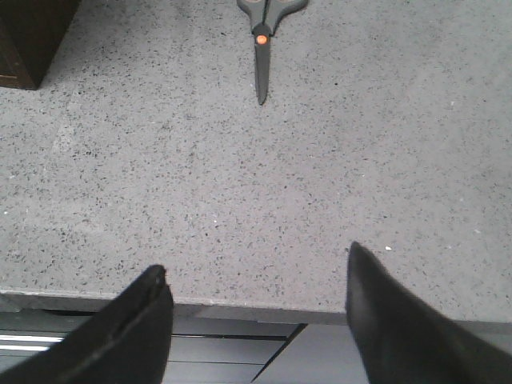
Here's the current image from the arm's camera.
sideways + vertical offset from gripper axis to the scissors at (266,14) Right 0.8 cm; up 9.1 cm.
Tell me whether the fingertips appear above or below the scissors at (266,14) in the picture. Below.
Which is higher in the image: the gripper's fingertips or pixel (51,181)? Pixel (51,181).
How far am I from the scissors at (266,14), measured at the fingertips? 36.6 cm.
